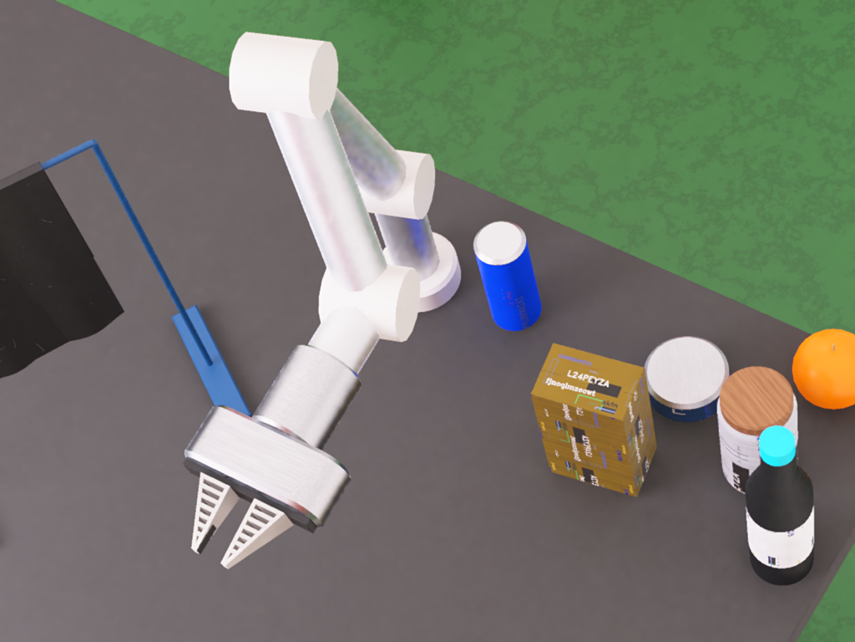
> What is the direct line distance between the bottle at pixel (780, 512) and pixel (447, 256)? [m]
about 0.51 m
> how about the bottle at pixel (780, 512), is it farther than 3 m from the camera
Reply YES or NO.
NO
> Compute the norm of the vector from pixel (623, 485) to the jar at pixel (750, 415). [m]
about 0.17 m
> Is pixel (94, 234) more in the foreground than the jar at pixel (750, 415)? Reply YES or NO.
NO
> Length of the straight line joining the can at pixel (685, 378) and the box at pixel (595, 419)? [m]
about 0.17 m
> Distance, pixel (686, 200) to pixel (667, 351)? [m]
about 0.90 m
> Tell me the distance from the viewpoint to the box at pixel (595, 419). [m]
about 1.75 m
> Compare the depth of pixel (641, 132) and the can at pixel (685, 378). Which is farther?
pixel (641, 132)
